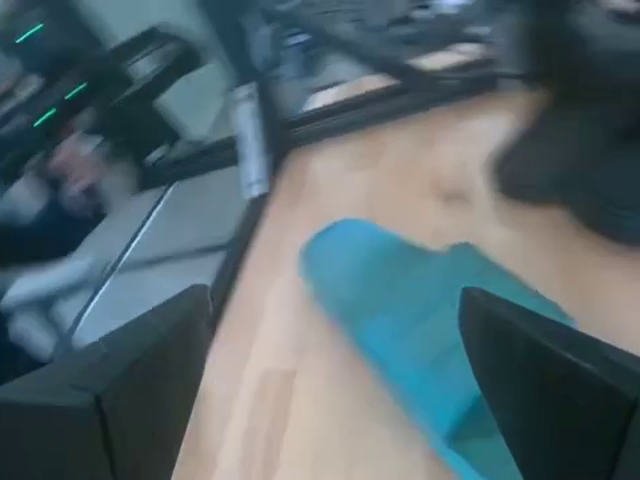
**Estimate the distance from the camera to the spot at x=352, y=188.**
The depth is 48.5 cm.

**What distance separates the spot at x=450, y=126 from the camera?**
Estimated at 50.2 cm.

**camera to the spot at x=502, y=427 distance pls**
About 9.1 cm from the camera.

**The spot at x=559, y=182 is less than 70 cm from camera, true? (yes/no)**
Yes.

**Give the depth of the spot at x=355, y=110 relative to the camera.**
It's about 59.2 cm away.

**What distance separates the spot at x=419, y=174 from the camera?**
Estimated at 45.6 cm.

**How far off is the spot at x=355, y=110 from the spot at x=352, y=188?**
My estimate is 16.0 cm.

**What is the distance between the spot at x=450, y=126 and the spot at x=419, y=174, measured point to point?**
The distance is about 8.9 cm.

